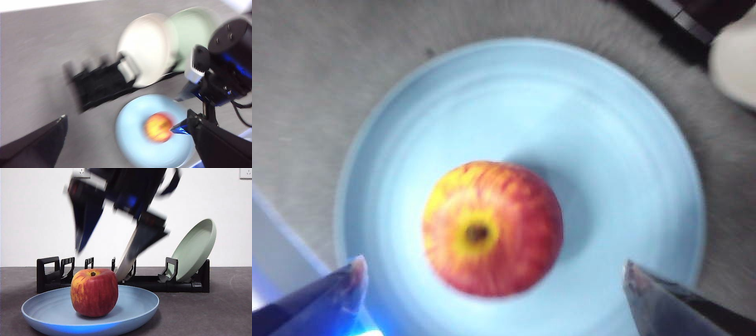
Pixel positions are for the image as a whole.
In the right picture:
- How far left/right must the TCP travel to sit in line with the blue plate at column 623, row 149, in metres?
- right: 0.072 m
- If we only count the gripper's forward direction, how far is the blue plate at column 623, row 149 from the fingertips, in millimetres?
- 91 mm
